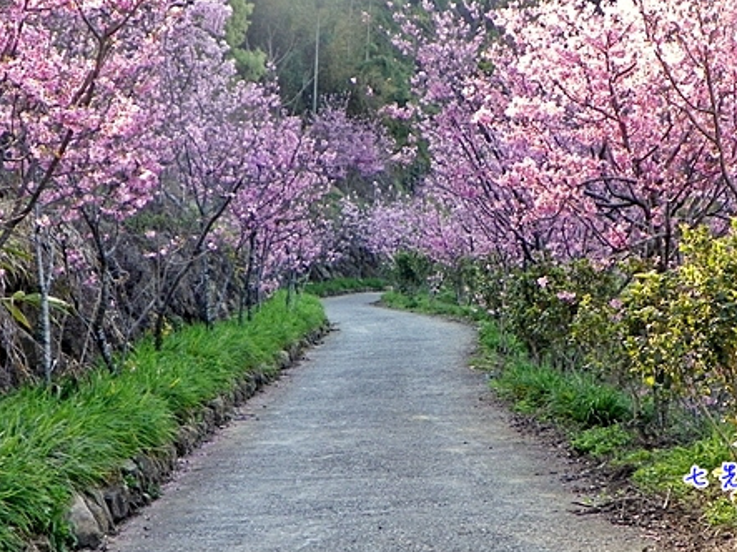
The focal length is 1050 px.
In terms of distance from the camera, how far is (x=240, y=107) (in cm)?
1617

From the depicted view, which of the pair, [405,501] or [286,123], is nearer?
[405,501]

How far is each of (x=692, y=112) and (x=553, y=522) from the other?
3.49 m

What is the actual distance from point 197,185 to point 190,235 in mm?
643

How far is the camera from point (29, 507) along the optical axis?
5.22m

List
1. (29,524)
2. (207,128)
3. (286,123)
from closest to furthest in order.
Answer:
(29,524), (207,128), (286,123)

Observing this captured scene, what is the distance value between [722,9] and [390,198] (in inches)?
1207

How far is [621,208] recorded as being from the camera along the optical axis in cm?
883

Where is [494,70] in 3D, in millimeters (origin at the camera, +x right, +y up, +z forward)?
(1475, 2396, 12233)

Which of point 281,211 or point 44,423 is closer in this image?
point 44,423

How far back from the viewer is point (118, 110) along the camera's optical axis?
23.1 feet

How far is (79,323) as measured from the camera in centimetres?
978

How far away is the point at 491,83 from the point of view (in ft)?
40.3

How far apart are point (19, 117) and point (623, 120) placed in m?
4.32

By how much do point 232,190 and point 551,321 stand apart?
16.1 feet

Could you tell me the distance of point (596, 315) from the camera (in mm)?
7651

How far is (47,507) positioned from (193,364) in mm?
5062

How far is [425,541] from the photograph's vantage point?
559 cm

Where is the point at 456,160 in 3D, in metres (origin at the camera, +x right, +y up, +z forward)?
(1.16, 1.52, 13.78)

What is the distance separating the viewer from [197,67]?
14.1 metres

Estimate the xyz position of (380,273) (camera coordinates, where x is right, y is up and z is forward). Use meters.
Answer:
(0.45, 0.09, 40.09)

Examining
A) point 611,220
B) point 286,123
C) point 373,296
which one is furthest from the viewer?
point 373,296

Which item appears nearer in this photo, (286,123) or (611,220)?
(611,220)
